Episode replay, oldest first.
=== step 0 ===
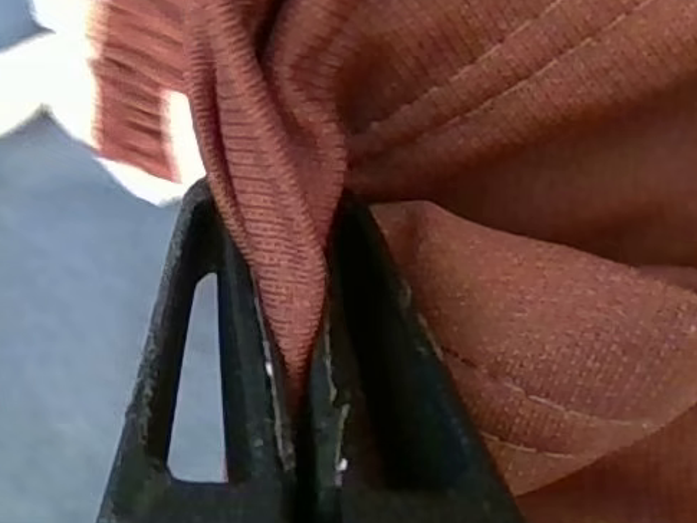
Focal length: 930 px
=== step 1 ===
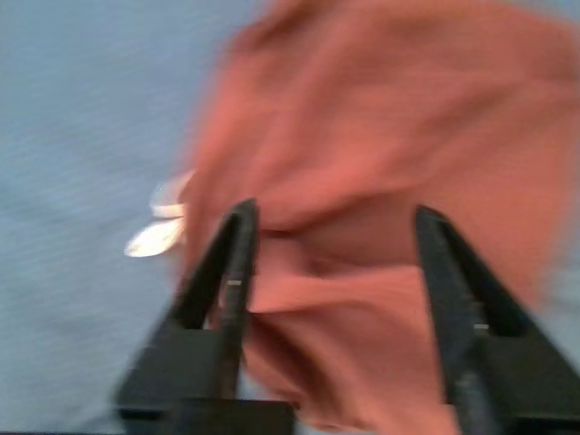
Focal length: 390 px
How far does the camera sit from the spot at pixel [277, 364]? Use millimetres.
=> 210 mm
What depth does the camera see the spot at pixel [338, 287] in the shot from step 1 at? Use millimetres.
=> 202 mm
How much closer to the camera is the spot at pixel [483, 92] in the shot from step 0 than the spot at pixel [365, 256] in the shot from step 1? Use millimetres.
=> 41 mm
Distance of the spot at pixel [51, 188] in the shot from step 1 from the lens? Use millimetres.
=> 308 mm
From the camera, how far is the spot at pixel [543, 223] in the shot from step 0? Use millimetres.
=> 191 mm
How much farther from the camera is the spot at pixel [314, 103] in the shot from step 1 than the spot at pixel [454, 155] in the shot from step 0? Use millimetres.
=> 61 mm
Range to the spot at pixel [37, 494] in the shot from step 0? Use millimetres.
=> 235 mm
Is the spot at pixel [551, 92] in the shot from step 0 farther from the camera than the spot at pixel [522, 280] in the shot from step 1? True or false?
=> False
